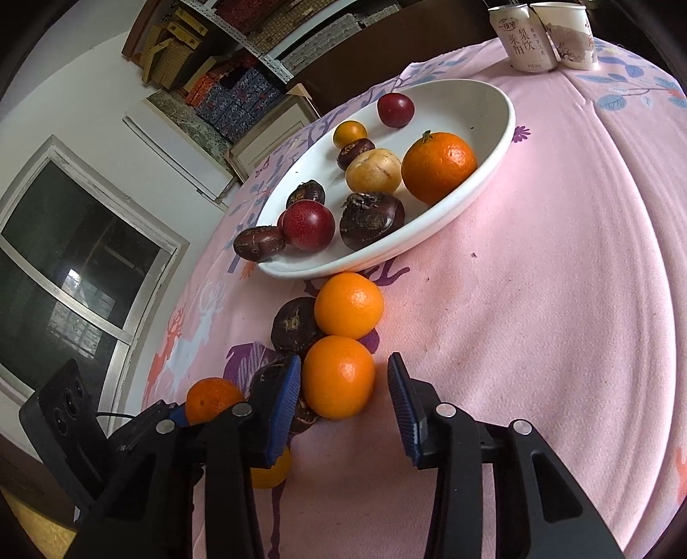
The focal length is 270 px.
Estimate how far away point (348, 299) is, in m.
0.131
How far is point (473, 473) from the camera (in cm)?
5.0
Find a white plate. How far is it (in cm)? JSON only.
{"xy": [471, 109], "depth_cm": 17.0}
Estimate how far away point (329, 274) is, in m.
0.142
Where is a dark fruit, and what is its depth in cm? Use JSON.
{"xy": [370, 216], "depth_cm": 14.5}
